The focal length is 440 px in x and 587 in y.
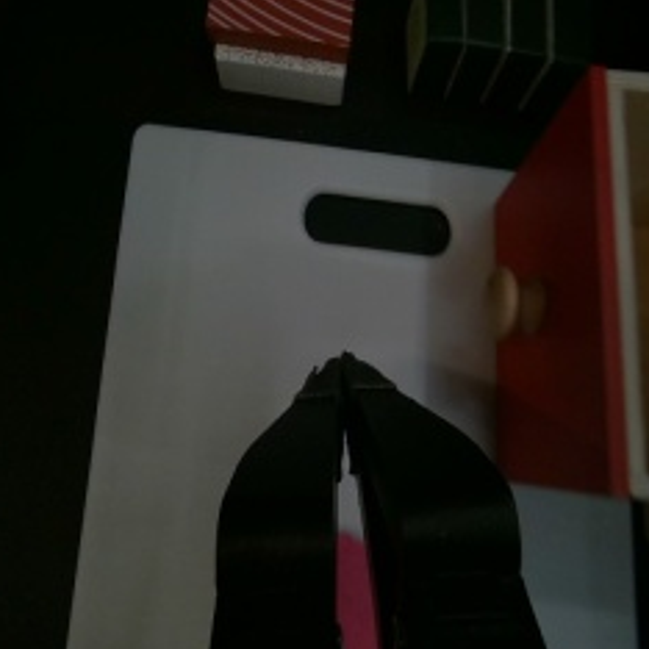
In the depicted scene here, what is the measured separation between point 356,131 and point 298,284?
0.07m

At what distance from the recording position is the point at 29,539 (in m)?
0.19

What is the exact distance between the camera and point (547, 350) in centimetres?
16.5

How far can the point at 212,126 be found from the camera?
0.23 meters

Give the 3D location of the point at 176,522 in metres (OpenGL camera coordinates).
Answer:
(-0.066, -0.066, -0.191)

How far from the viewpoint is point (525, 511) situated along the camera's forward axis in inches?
7.93

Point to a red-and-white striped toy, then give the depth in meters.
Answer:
(278, 1), 0.211 meters

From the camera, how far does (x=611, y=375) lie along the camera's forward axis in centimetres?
13.2

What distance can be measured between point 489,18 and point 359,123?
71 millimetres

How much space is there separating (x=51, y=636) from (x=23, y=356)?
0.315 feet

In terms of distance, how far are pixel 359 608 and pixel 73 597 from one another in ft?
0.41

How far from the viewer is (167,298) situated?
0.21 metres

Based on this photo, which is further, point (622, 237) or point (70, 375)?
point (70, 375)

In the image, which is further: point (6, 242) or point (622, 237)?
point (6, 242)

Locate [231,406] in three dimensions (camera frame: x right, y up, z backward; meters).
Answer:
(-0.043, -0.029, -0.201)

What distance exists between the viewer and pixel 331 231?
0.715ft

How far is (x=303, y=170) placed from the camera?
0.22m
